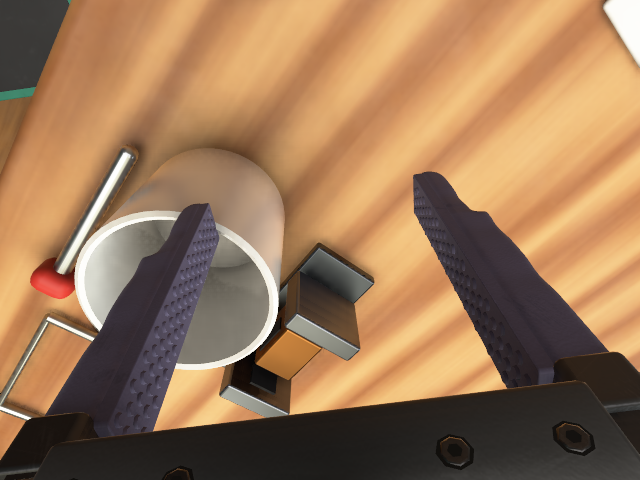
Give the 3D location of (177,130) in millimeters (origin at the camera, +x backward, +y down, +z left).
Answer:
(-240, -63, 82)

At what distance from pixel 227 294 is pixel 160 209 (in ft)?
0.326

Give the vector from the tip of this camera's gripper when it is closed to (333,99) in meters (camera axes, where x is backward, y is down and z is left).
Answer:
(-0.065, -0.065, -0.010)

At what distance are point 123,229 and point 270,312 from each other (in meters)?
0.091

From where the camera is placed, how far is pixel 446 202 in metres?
0.136

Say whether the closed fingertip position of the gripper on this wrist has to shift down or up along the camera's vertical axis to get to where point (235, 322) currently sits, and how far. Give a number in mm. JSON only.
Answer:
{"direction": "down", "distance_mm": 59}

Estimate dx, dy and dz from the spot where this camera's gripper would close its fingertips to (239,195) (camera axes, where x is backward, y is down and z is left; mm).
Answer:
(-33, -8, 36)

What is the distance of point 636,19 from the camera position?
21.1cm

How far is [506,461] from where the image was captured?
52mm

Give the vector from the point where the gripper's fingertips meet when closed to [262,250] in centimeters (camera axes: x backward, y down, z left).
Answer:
(-1.5, 1.8, 2.3)

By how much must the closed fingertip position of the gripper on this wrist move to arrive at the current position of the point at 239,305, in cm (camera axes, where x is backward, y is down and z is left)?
(-7.4, 5.1, 4.4)

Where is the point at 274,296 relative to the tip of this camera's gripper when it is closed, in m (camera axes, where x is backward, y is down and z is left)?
(-0.020, 0.039, 0.018)

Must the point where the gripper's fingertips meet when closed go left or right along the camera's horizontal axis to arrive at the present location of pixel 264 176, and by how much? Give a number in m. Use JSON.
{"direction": "left", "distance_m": 0.030}

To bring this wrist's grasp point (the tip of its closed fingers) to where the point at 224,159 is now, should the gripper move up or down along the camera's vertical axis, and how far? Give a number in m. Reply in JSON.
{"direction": "up", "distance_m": 0.031}

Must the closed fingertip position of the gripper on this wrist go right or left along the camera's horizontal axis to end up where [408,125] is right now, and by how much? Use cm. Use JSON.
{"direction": "right", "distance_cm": 5.4}

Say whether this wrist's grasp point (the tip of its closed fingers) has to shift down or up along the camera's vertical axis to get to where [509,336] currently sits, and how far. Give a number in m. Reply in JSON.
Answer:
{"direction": "down", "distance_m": 0.033}

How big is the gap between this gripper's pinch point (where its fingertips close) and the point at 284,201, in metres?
0.099

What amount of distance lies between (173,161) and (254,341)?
4.23 inches

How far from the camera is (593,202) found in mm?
268

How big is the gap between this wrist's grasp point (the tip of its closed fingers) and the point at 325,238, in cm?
11.1
